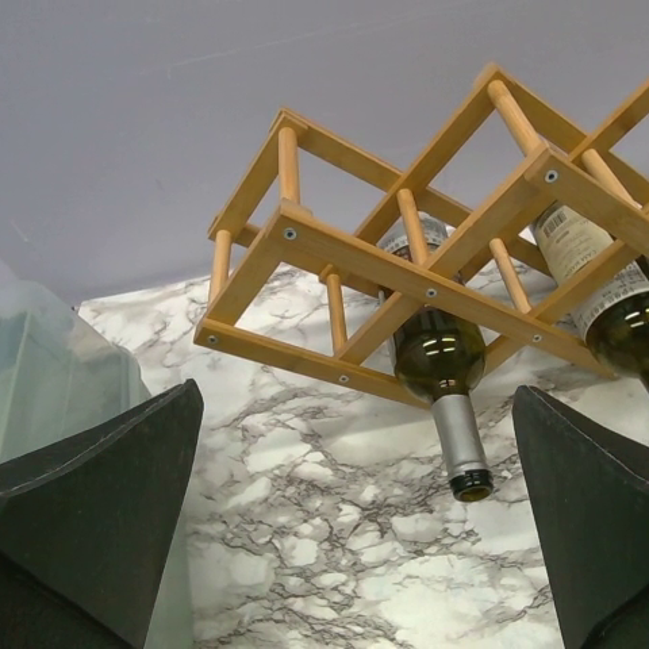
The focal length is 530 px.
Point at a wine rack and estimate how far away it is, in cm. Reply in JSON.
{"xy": [569, 165], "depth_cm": 29.5}
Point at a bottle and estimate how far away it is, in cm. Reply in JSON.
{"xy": [633, 323], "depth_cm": 37.4}
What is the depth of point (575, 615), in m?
0.105
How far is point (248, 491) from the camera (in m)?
0.456
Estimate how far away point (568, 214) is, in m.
0.447
